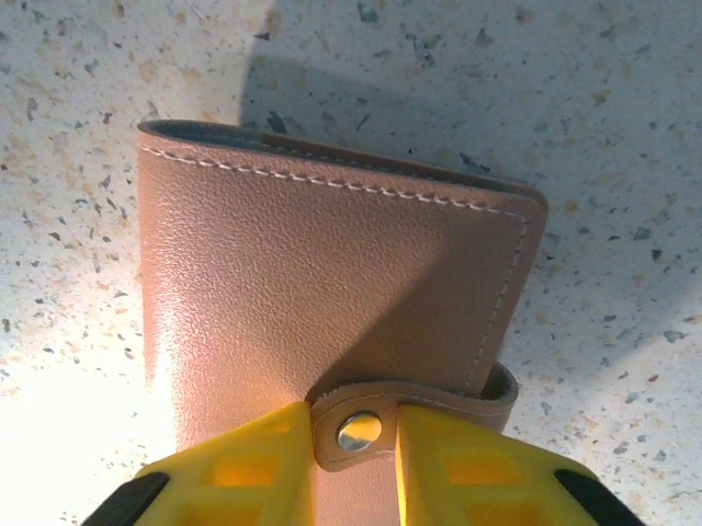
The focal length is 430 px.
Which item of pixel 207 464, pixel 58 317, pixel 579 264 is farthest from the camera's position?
pixel 58 317

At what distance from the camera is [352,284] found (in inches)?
3.00

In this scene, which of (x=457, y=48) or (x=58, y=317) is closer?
(x=457, y=48)

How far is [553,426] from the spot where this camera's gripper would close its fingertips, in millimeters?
52

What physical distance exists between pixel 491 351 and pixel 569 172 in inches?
1.50

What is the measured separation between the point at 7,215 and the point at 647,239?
14.5 centimetres

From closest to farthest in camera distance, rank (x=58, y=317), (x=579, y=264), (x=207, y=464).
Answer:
(x=207, y=464)
(x=579, y=264)
(x=58, y=317)

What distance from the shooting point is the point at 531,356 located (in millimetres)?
101

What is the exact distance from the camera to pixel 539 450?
0.068 m

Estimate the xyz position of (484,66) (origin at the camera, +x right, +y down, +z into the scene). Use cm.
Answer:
(2.4, -3.7, 7.8)

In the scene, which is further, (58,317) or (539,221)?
(58,317)

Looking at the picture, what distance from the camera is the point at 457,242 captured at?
7.3 cm

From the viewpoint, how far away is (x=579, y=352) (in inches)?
3.90

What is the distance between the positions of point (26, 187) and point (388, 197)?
8.8 cm

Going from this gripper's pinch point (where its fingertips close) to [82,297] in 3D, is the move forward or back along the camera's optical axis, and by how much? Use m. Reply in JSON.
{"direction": "forward", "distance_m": 0.017}

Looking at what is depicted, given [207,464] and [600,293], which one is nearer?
[207,464]

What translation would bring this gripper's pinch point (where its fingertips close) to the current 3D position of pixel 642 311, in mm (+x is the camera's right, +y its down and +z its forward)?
(62, -25, 0)

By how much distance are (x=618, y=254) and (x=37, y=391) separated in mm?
159

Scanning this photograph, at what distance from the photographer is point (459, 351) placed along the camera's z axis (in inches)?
3.22

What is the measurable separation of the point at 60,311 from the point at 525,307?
0.118 metres

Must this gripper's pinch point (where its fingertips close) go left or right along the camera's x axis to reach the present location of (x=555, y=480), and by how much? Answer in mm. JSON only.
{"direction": "right", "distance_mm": 27}

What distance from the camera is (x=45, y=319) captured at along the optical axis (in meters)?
0.115

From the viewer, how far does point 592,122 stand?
79 millimetres

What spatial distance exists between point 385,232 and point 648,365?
0.241 feet

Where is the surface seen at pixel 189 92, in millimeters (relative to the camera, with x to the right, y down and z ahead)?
(-33, -35, 86)

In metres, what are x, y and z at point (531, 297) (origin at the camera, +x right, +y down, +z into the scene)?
(0.040, 0.007, 0.095)

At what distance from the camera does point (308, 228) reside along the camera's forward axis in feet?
0.238
